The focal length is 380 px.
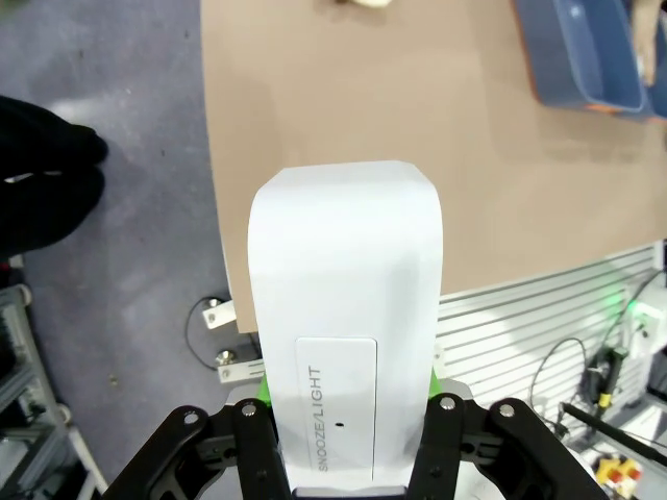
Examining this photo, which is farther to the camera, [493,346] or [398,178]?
[493,346]

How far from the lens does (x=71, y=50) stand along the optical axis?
100.9 cm

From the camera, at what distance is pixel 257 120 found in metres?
0.385

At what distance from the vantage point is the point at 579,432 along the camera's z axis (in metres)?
0.779

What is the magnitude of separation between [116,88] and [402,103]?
1152 millimetres

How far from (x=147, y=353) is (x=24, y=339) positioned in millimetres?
483

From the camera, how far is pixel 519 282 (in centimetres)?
66.4

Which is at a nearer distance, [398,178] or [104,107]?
[398,178]

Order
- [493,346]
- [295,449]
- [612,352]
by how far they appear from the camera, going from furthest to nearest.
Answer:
[612,352] → [493,346] → [295,449]

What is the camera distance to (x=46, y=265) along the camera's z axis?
3.647 feet

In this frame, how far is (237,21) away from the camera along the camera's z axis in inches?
14.35

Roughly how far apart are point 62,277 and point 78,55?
0.824 meters

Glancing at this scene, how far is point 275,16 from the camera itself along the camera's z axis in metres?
0.374

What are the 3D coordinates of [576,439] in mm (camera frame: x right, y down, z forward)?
(658, 495, 784)

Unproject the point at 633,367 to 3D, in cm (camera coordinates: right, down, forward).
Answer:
(87.7, 32.6, 82.1)

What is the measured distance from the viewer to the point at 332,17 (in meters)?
0.389

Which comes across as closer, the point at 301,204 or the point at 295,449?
the point at 301,204

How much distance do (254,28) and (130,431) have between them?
1506 millimetres

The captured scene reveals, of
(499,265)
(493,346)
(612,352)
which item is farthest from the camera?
(612,352)

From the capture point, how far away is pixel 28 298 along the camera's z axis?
1084mm

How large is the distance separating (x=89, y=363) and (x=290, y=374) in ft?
4.855

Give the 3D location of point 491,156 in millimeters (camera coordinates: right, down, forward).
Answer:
(208, -130, 457)

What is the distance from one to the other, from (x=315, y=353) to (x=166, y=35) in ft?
4.655
